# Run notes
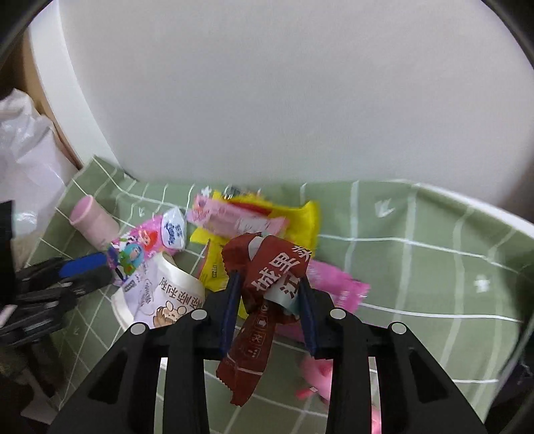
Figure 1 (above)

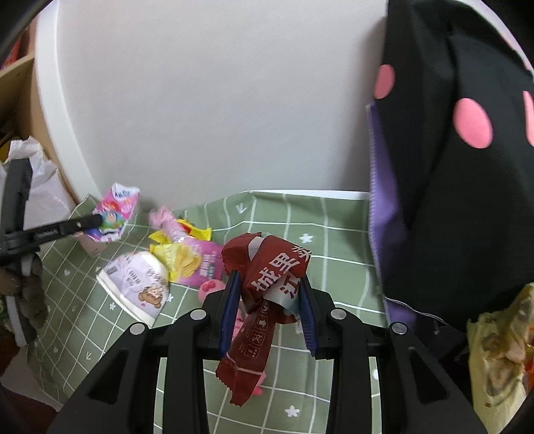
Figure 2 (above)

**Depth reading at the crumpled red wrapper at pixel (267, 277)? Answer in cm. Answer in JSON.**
{"estimate_cm": 10.1}

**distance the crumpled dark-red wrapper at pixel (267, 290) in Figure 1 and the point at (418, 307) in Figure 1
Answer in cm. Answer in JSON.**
{"estimate_cm": 10.5}

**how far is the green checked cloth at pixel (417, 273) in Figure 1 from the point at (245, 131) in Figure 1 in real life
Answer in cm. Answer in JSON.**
{"estimate_cm": 17.6}

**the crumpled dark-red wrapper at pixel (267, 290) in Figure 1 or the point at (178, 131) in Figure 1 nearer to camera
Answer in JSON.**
{"estimate": "crumpled dark-red wrapper at pixel (267, 290) in Figure 1"}

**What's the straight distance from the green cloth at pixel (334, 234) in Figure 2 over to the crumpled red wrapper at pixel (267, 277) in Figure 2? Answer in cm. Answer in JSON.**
{"estimate_cm": 15.5}

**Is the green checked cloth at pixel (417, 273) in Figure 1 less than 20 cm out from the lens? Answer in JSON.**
{"estimate": true}

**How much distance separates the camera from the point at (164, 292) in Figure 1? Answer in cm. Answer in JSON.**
{"estimate_cm": 15.2}

